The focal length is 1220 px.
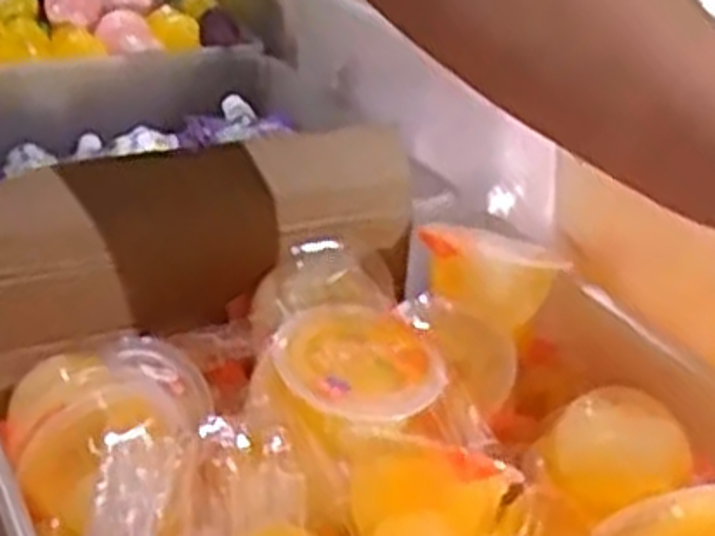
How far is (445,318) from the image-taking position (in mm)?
548

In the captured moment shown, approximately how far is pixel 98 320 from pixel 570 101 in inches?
9.96

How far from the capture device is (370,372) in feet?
1.634

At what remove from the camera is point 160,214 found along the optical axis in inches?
23.48

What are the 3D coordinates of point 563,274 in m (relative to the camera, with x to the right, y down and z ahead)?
(0.094, 0.003, 0.585)

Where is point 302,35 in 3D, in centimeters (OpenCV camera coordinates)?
(-3.8, -16.1, 84.4)

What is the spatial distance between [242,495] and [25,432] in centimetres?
8.8

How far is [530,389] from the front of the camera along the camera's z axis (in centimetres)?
58.2

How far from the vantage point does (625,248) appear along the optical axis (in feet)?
1.874

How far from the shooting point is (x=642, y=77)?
0.420 m

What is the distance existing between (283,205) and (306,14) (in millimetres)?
289

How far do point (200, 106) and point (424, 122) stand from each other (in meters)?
0.232

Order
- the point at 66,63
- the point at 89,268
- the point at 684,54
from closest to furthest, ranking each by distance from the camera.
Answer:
1. the point at 684,54
2. the point at 89,268
3. the point at 66,63

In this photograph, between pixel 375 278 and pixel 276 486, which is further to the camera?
pixel 375 278

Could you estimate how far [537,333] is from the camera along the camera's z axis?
0.593 m

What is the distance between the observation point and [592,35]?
422mm

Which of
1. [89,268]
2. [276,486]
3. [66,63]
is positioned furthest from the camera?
[66,63]

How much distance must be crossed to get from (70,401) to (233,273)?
0.184 meters

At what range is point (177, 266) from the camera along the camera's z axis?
0.618 m

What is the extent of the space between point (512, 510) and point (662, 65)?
0.578ft

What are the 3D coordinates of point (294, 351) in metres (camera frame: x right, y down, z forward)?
(-0.027, 0.035, 0.518)

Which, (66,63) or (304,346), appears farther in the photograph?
(66,63)
